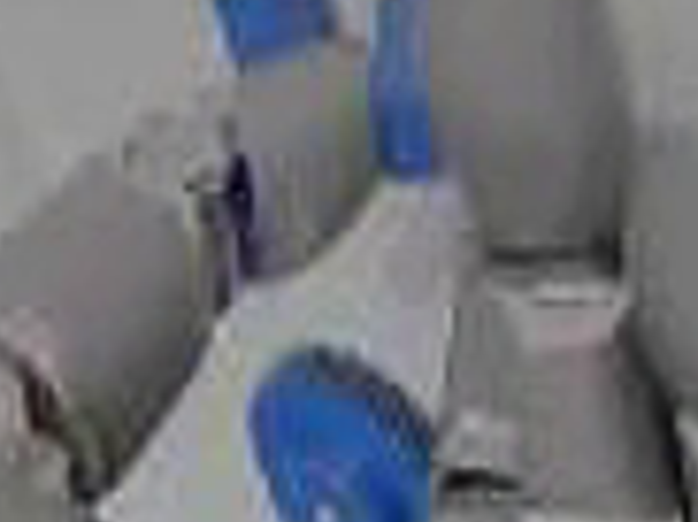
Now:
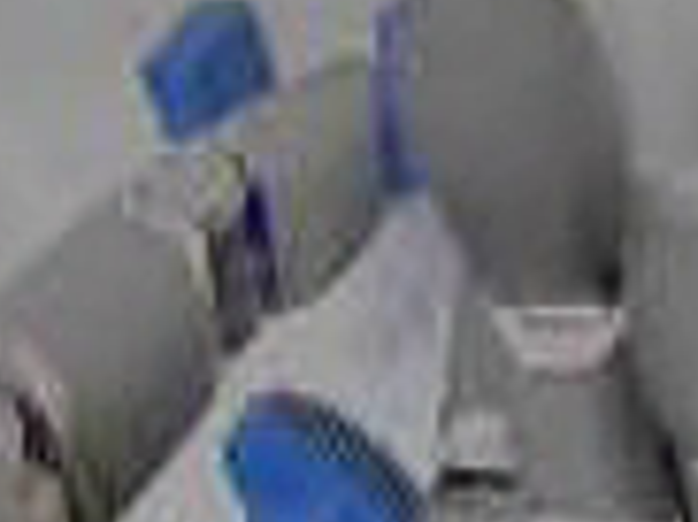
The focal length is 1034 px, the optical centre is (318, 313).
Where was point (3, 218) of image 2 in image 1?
[24, 177]
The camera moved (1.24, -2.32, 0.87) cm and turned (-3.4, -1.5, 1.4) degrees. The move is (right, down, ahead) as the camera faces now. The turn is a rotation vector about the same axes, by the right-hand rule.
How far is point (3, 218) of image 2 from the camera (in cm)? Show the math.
In image 1: (24, 177)
Lens distortion: too large to triangulate
Estimated depth ≈ 28.2 cm
